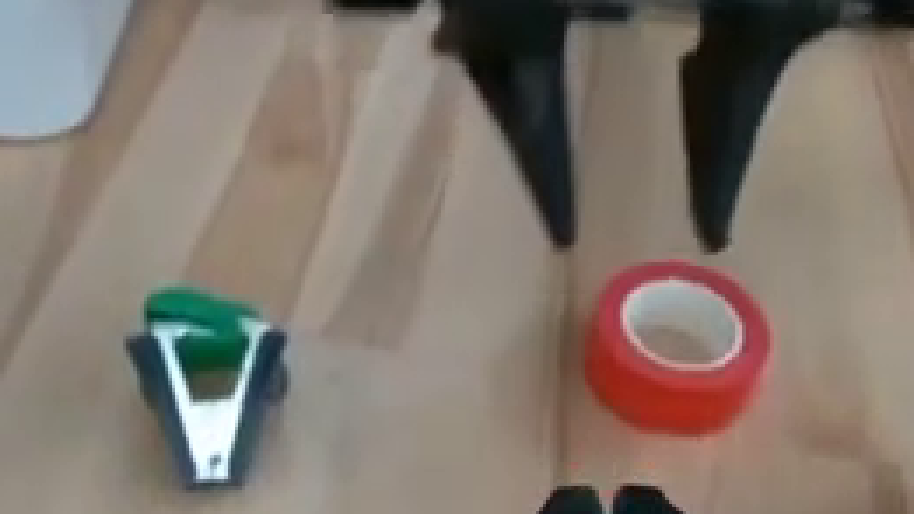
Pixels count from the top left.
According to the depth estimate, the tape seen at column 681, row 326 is 41.5 centimeters from the camera.
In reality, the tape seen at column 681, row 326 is 6.3 centimeters wide.
